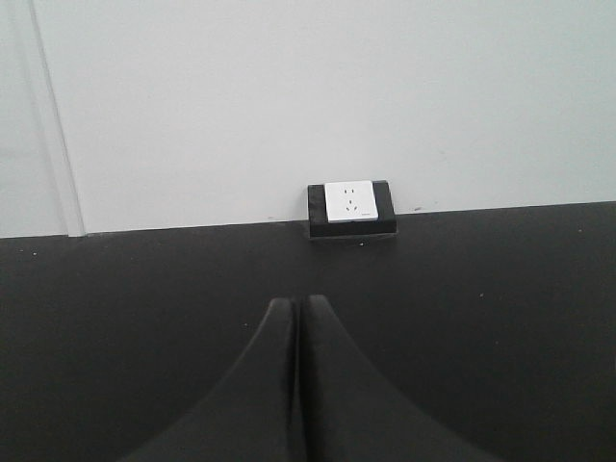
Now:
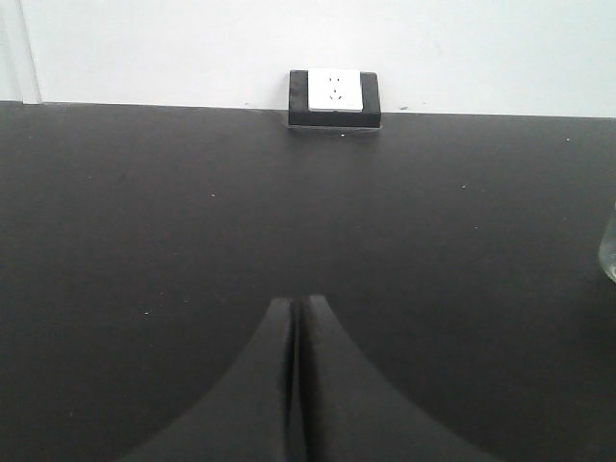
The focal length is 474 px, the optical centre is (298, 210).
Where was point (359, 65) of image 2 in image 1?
[371, 176]
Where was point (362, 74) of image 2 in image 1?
[374, 184]
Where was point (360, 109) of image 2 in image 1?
[375, 217]
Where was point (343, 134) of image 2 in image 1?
[361, 243]
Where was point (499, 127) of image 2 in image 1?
[510, 222]
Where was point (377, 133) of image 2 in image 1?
[394, 238]
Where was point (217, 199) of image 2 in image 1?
[249, 327]
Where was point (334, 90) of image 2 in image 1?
[350, 202]
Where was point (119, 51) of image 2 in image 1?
[154, 183]
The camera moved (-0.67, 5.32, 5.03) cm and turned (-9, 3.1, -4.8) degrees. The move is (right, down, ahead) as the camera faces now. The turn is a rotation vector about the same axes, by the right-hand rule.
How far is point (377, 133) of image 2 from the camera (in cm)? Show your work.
Match in image 1: (394, 238)
Lens distortion: small
With the camera's turn undone = (394, 238) rotated by (9, -3.1, 4.8) degrees = (368, 170)
Disparity in y = 170 - 133 = 37 px
Pixels from centre = 170 - 210 = -40 px
Depth = (focal length * move down - pixels from centre * move ahead) / disparity = (474 * 5.32 - (-40) * 5.03) / 37 = (2521.68 - (-201.2)) / 37 = 2722.88 / 37 = 73.6 cm
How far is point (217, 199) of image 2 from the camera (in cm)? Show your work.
Match in image 1: (249, 327)
Lens distortion: small
With the camera's turn undone = (249, 327) rotated by (9, -3.1, 4.8) degrees = (218, 246)
Disparity in y = 246 - 199 = 47 px
Pixels from centre = 246 - 210 = 36 px
Depth = (focal length * move down - pixels from centre * move ahead) / disparity = (474 * 5.32 - 36 * 5.03) / 47 = (2521.68 - 181.08) / 47 = 2340.6 / 47 = 49.8 cm
